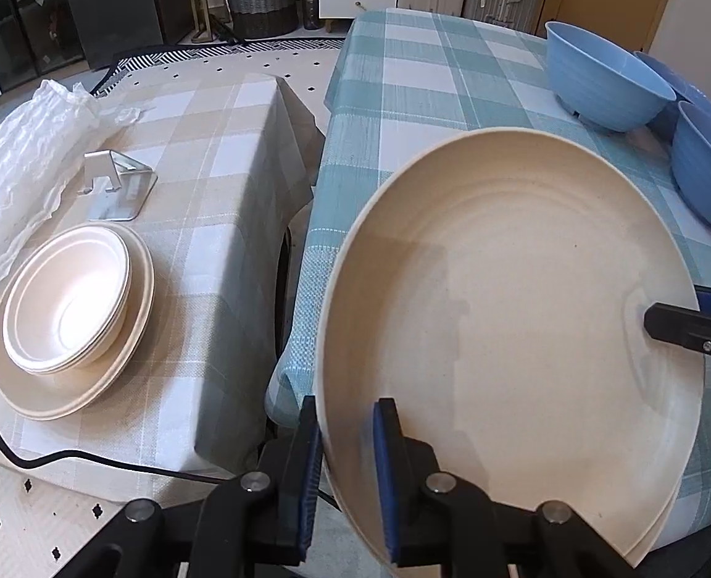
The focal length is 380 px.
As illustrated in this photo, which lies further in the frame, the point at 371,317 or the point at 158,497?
the point at 158,497

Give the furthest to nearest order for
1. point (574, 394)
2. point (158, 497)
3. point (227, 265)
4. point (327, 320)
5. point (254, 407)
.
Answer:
point (254, 407)
point (227, 265)
point (158, 497)
point (574, 394)
point (327, 320)

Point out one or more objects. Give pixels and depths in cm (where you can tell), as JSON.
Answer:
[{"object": "metal stand", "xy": [119, 183]}, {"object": "blue-checked table", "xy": [421, 84], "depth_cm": 42.3}, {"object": "large cream plate", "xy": [508, 325], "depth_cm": 16.0}, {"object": "beige table", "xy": [212, 171], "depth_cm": 47.0}]

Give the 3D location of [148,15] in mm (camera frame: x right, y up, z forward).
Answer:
(-1171, 1605, 1512)

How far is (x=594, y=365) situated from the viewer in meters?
0.156

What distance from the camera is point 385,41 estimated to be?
50.7 centimetres

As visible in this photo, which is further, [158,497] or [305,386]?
[158,497]

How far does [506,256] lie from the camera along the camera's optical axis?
0.539 ft

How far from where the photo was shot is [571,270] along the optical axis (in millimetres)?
167

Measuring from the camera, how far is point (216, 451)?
1.091ft

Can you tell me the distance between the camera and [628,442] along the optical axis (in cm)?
14.1

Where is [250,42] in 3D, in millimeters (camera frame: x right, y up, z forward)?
(-583, 1415, 1775)

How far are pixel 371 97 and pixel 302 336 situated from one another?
0.983 feet

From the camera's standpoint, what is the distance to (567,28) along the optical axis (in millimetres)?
401

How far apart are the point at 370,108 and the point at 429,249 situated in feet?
0.941

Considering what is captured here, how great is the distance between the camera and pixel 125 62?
1.715m

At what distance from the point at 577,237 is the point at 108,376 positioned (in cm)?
35.0

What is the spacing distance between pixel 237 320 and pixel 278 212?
261 mm
